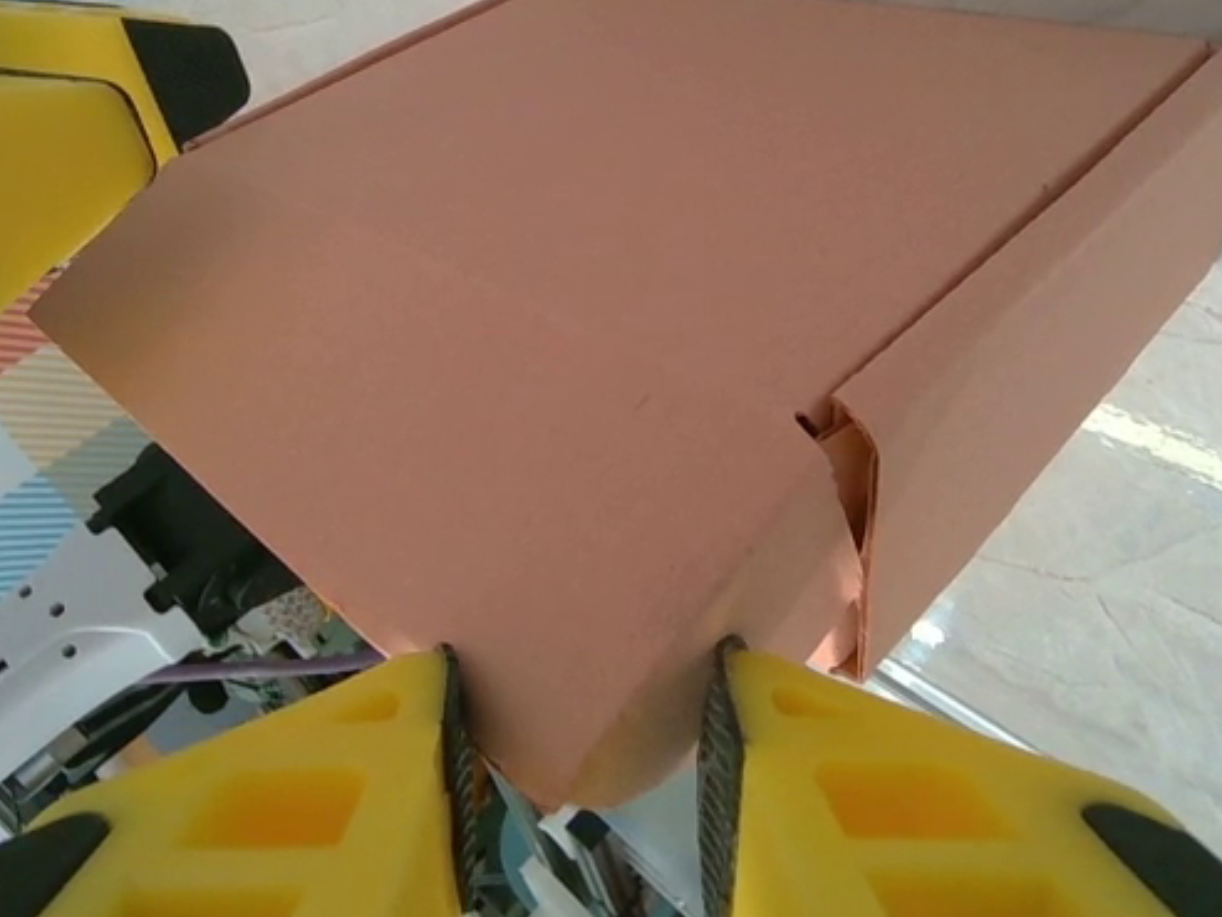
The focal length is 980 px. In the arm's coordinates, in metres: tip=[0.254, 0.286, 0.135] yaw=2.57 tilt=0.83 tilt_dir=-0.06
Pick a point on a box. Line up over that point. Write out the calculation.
Box: pixel (611, 311)
Where the gripper would land: (1137, 120)
Gap right in the picture ≈ -0.029 m
Gap up in the picture ≈ 0.006 m, ignoring height (the point only appears below the landing spot because of the viewpoint)
Picture right, in the arm's axes = (cos(yaw), sin(yaw)) = (cos(2.57), sin(2.57)) = (-0.841, 0.541)
Picture up, in the arm's axes = (-sin(yaw), cos(yaw)) = (-0.541, -0.841)
Move = gap right · picture right + gap up · picture up = -0.029 · (-0.841, 0.541) + 0.006 · (-0.541, -0.841) = (0.021, -0.021) m
New position = tip + move = (0.254, 0.286) + (0.021, -0.021) = (0.275, 0.265) m
Distance to move = √(0.021² + (-0.021)²) = 0.030 m
Lined up before the move (within 0.02 m)? 0.030 ≥ 0.02, so no
